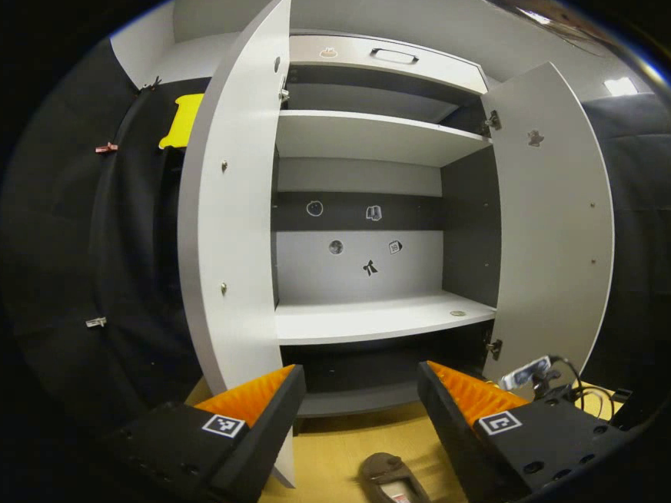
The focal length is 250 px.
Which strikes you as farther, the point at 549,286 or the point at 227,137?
the point at 549,286

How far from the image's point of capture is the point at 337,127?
18.64 inches

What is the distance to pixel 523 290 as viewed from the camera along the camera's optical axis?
385 millimetres

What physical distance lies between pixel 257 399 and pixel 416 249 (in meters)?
0.687

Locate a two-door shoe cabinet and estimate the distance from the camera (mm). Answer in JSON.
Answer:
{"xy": [360, 321], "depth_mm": 485}

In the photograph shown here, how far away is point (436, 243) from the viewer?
2.379 ft

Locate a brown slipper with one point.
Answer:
(396,486)

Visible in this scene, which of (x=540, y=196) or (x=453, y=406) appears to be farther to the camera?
(x=540, y=196)

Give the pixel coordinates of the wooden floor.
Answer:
(337, 451)

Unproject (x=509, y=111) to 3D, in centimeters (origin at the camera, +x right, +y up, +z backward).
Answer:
(38.5, 36.9, -36.4)

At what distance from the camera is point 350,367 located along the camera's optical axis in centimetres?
58.6

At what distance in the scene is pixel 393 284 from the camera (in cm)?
71.7

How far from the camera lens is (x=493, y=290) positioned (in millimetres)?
495

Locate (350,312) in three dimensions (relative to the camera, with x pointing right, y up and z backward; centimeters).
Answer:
(3.2, -15.9, -54.9)

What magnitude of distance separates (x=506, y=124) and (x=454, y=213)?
340 millimetres

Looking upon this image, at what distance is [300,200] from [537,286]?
0.625 m

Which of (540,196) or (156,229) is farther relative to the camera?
(156,229)

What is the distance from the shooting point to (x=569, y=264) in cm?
27.3

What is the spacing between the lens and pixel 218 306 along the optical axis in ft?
0.548

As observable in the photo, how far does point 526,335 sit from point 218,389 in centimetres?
52.0
